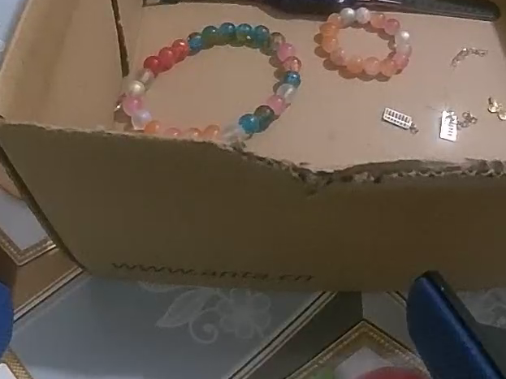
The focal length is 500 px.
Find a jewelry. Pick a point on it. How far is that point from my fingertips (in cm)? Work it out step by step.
Where the fingertips would meet: pixel (211, 275), depth ≈ 13.1 cm
Jewelry: pixel (246, 36), depth ≈ 26.6 cm
Ahead = object depth − fingertip depth = 26.6 − 13.1 = 13.5 cm
Right of the fingertips ≈ 1.9 cm
Down from the fingertips ≈ -9.4 cm
Straight-line distance = √(ahead² + right² + down²) = √(13.5² + 1.9² + (-9.4)²) = 16.6 cm
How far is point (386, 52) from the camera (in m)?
0.26
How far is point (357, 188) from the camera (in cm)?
11.3
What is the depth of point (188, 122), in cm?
24.1
